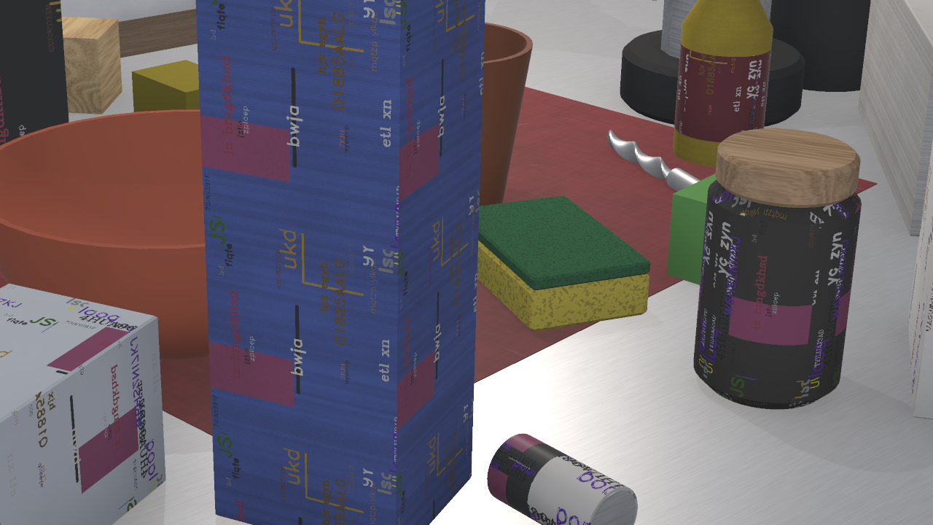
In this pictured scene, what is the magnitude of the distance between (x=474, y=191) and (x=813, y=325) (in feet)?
0.552

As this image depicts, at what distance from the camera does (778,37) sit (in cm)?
111.0

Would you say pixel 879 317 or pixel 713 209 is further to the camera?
pixel 879 317

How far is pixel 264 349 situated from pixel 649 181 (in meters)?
0.412

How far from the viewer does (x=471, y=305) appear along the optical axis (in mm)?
601

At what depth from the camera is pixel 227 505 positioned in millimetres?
600

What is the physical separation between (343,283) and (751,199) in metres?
0.191

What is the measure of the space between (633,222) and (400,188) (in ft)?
1.212

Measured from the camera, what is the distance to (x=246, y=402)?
58.0 centimetres

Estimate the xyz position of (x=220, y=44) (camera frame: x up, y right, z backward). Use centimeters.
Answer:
(6.9, -7.7, -53.4)

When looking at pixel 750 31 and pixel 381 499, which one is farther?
pixel 750 31

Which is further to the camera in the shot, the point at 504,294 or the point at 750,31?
the point at 750,31

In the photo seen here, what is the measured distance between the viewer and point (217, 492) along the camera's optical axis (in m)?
0.600

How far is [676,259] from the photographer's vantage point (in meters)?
0.811

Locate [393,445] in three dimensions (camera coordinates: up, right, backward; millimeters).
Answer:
(-61, -24, -561)

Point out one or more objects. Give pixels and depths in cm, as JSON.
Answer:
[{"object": "jar", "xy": [777, 267], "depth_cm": 66.1}, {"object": "sponge", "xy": [558, 265], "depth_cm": 75.6}]

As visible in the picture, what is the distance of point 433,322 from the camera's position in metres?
0.571

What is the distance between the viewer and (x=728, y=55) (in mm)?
936
